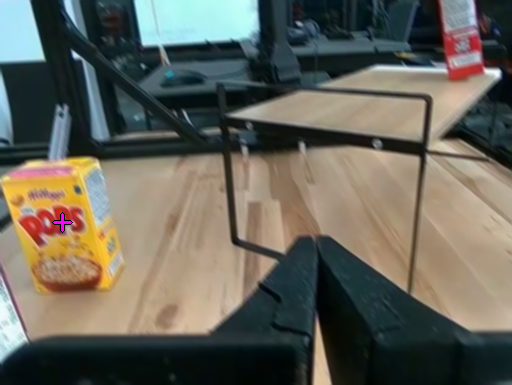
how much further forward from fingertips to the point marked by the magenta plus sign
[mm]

221

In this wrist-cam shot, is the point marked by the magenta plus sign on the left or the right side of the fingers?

left

